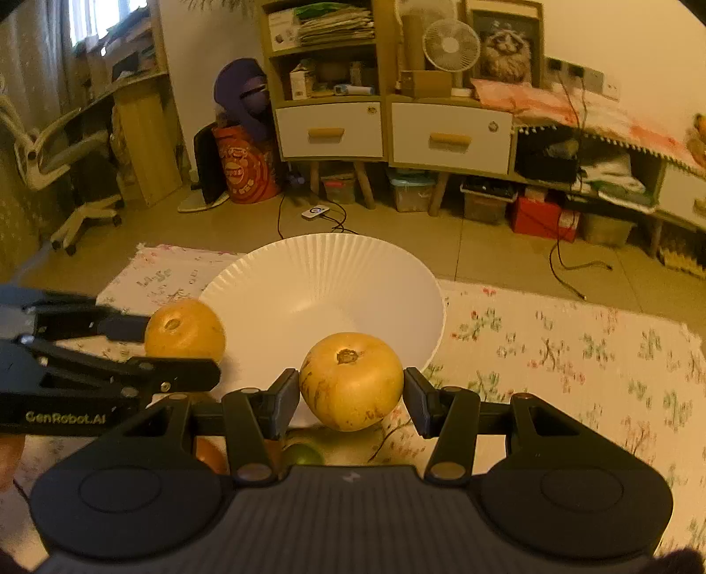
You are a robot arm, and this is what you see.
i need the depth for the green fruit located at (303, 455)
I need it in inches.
7.2 in
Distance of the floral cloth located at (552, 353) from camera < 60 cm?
yes
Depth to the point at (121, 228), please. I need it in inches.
53.2 in
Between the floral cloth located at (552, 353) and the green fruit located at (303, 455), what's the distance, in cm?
21.5 cm
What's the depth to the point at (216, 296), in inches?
11.1 in
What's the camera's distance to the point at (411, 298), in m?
0.269 m
